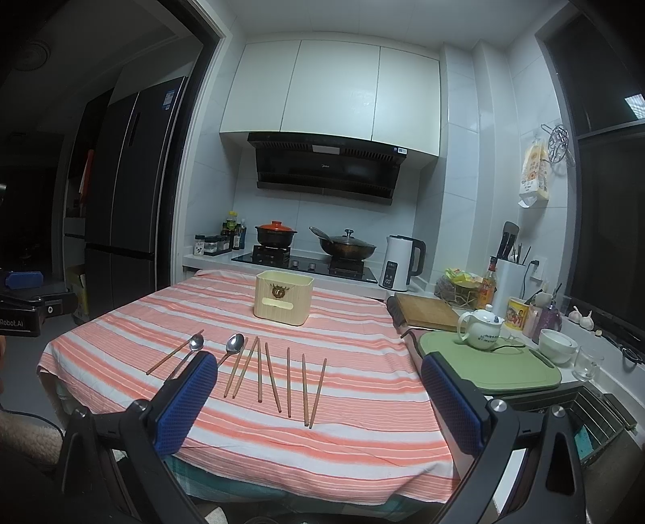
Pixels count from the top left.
Could you work out the distance between the spot at pixel (200, 395) and the spot at pixel (133, 378) in m? Format: JSON
=> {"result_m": 0.403}
Does the gap between the lens and the spot at pixel (133, 378) exceed 0.23 m? Format: JSON
=> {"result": true}
Estimate the distance from the camera to the spot at pixel (389, 286). Give it in m. Format: JSON
=> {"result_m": 1.083}
which of the spot at pixel (200, 395) and the spot at pixel (420, 219) does the camera see from farther away
Format: JSON
=> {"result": "spot at pixel (420, 219)"}
Can you tell how far the spot at pixel (406, 105) is from the camera in m? Format: JSON
=> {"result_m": 1.072}
